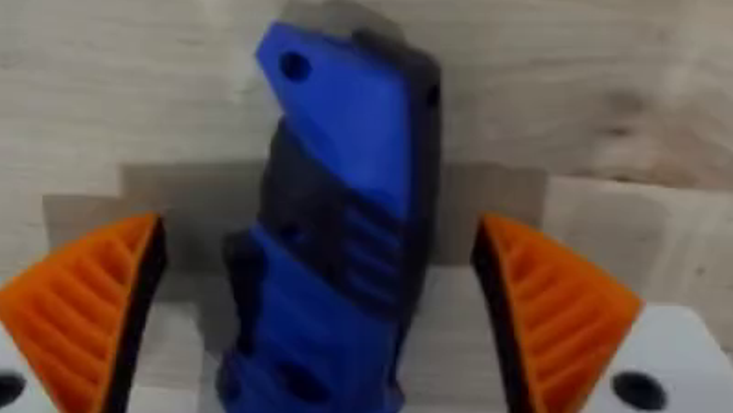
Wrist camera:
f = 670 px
**For my depth test, please say which of the spot at <214, 117> and the spot at <317, 41> is the farther object.**
The spot at <214, 117>.

**camera to the spot at <546, 135> distance pls
In metres, please. Roughly is fine.**
0.21 m.

**distance from camera to the stubby blue screwdriver @ <330, 264>? In metres, please. Roughly is fine.**
0.17 m.

**Looking at this photo, is the spot at <227, 329> farther from the camera than the spot at <151, 135>?**
Yep.

**How far is it from the stubby blue screwdriver @ <330, 264> over to the spot at <507, 32>? In metres, please. Roughly is fine.**
0.08 m.

**For this image, determine the depth of the spot at <374, 321>. In metres, please. Roughly is fine.**
0.18 m.

**How far is the spot at <507, 32> from where the picture was taken? In metres, please. Roughly is fine.**
0.19 m.

